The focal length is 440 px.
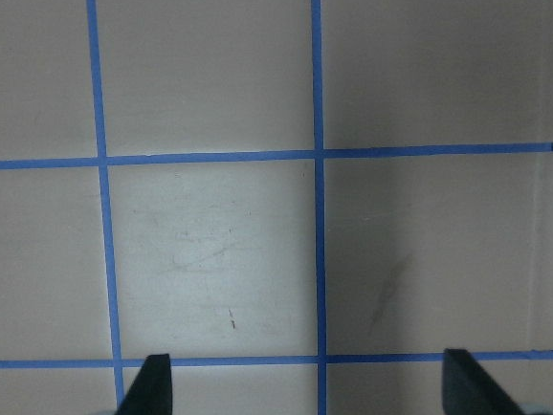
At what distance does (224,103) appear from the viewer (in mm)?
476

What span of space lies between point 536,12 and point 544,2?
0.045ft

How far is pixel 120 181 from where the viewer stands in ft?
1.603

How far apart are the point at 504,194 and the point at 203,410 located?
0.425 m

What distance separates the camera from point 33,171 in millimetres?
487

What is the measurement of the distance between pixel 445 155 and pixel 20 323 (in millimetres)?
519

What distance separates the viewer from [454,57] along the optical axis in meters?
0.469

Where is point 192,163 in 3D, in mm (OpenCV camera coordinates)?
(-92, -48, 485)

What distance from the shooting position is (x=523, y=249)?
50.2 centimetres

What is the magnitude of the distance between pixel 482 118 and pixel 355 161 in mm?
144

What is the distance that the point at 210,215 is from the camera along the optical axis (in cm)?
49.3

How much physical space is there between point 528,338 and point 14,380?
23.79 inches

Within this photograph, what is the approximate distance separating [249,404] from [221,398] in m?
0.034

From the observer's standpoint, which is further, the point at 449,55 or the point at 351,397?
the point at 351,397

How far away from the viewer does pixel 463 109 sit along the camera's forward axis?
477 mm

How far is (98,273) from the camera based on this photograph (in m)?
0.503

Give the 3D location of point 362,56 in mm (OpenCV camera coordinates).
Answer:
(91, -160, 469)

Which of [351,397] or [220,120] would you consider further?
[351,397]

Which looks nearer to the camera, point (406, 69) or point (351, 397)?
point (406, 69)

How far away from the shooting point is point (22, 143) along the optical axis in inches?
19.02

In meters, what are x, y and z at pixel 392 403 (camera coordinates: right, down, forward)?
(0.136, 0.229, 0.522)
